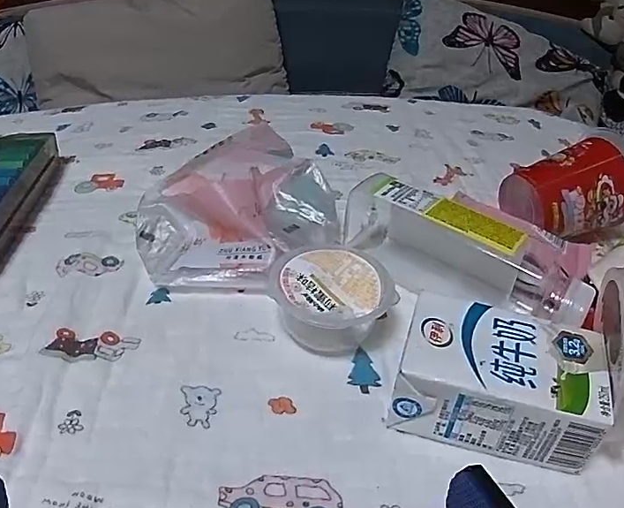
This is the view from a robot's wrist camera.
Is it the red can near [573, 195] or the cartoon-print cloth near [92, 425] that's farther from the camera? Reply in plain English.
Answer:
The red can is further.
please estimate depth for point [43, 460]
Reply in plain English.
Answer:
Its depth is about 222 mm.
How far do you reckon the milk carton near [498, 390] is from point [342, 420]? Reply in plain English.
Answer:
My estimate is 79 mm.
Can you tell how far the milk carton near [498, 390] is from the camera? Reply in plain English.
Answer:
The milk carton near [498, 390] sits about 227 mm away.
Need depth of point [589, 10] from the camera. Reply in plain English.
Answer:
About 1574 mm.
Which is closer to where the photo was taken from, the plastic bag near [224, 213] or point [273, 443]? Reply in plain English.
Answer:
Point [273, 443] is in front.
